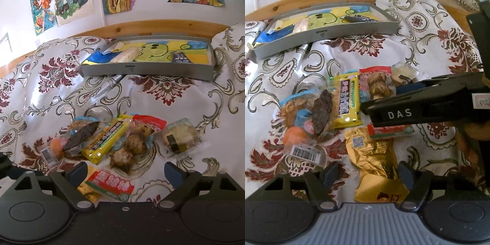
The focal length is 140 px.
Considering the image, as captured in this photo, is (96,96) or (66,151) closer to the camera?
(66,151)

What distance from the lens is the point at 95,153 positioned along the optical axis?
203 millimetres

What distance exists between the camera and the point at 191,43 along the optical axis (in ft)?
1.22

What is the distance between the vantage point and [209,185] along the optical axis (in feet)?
0.22

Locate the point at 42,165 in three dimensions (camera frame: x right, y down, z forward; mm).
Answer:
(-145, 76, 215)

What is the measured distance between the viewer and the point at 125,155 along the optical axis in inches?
7.26

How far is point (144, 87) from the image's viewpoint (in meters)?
0.29

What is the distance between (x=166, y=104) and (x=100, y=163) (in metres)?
0.15

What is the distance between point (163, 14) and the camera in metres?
0.43

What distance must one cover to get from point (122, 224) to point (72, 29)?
821 mm

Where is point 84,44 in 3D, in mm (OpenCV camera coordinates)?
(-141, -287, 445)

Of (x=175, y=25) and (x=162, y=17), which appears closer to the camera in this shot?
(x=175, y=25)

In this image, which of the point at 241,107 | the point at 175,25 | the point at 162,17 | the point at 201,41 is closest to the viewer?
the point at 241,107

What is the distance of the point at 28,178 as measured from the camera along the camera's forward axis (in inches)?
2.64

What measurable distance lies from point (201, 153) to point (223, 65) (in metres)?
0.20

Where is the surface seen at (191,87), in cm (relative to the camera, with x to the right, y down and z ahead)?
(12.6, -6.7, 23.2)

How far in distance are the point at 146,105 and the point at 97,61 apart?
25.4cm

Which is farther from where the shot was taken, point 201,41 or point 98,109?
point 201,41

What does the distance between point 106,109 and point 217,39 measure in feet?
1.20

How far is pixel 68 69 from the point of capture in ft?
1.31

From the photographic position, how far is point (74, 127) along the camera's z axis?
0.27 meters

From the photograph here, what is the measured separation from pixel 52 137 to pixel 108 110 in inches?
5.32

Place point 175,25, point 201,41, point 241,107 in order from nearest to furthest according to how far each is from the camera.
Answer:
point 241,107 → point 201,41 → point 175,25
